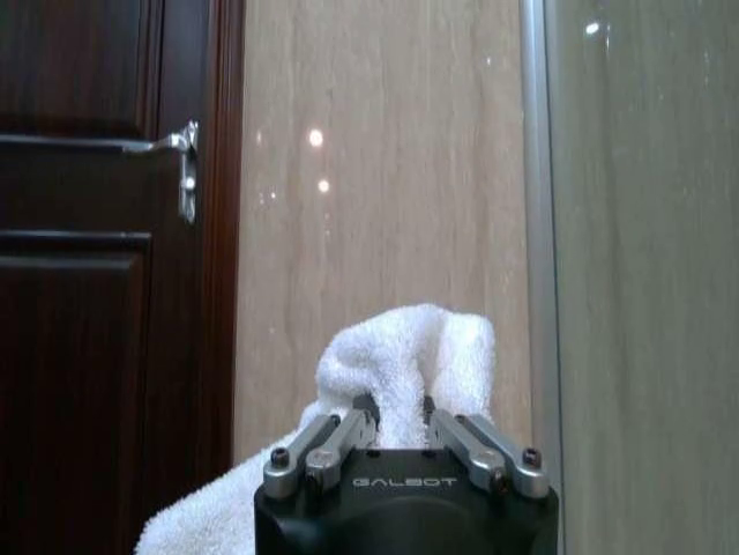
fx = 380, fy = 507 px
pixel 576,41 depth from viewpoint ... 64.5 cm
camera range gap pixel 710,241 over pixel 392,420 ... 52.6 cm
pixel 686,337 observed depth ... 67.2 cm
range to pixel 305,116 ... 63.7 cm
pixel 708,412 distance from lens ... 66.4 cm
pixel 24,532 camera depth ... 63.8 cm
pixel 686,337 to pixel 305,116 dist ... 74.1 cm
